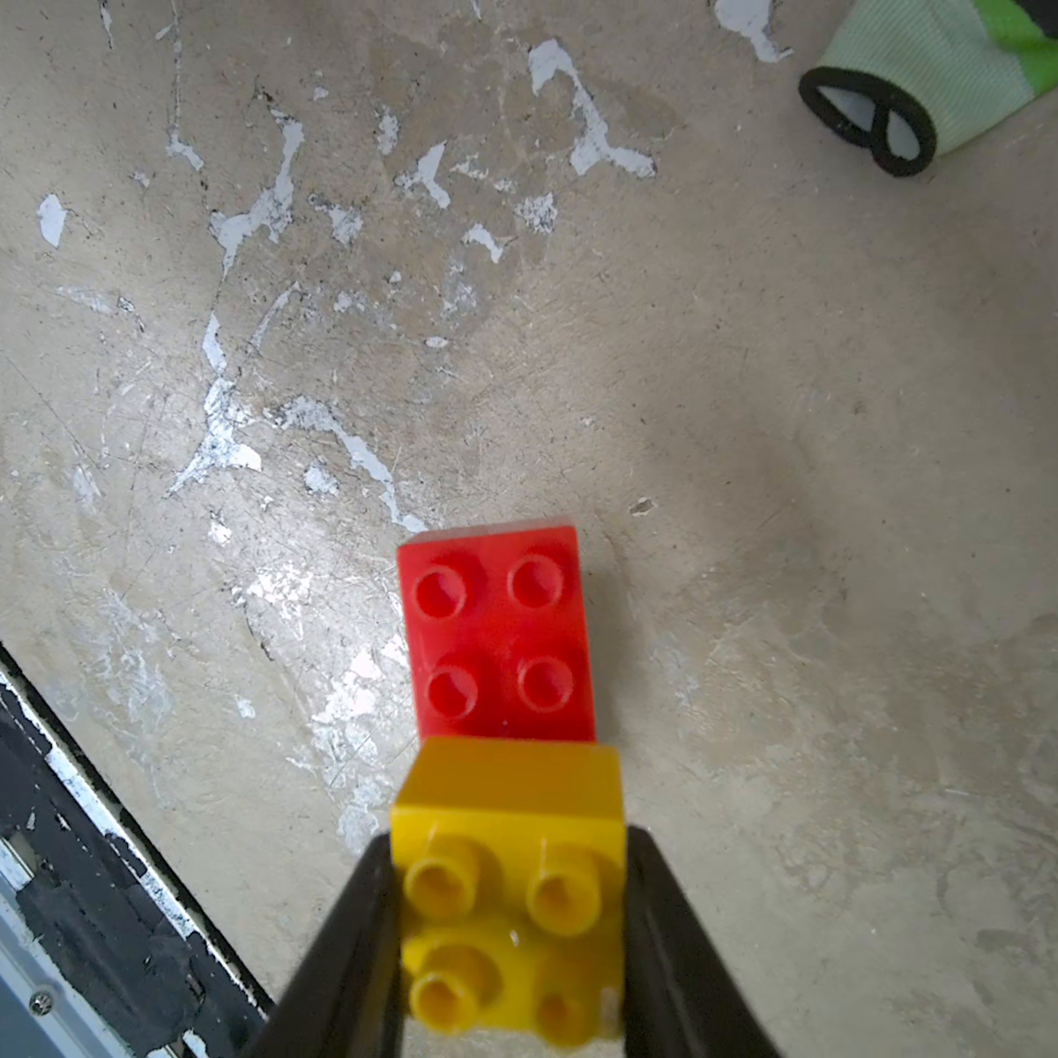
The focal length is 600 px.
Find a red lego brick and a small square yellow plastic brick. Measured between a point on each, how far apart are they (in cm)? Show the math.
Red lego brick: at (491, 582), depth: about 10.4 cm
Small square yellow plastic brick: at (509, 813), depth: about 7.9 cm
Difference in the image plane: about 2.7 cm
Depth difference = 10.4 - 7.9 = 2.5 cm
Distance = sqrt(difference in the image plane^2 + depth difference^2) = sqrt(2.7^2 + 2.5^2) = 3.7 cm
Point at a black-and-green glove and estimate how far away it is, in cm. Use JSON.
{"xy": [926, 68], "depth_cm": 19.6}
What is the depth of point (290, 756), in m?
0.25
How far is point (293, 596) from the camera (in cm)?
24.6
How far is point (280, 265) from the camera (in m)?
0.23
